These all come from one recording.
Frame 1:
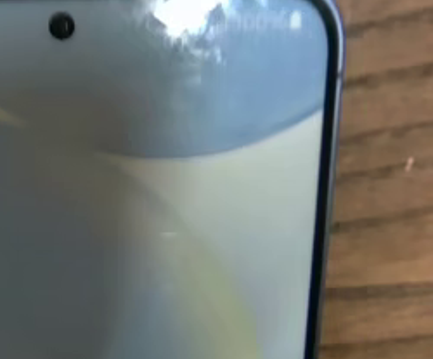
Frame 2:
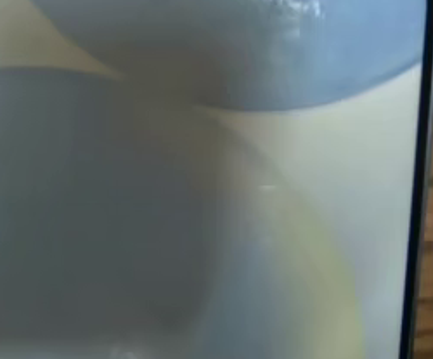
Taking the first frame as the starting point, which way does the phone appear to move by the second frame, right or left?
right
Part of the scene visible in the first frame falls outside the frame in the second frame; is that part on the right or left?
right
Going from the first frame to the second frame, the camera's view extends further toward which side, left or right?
left
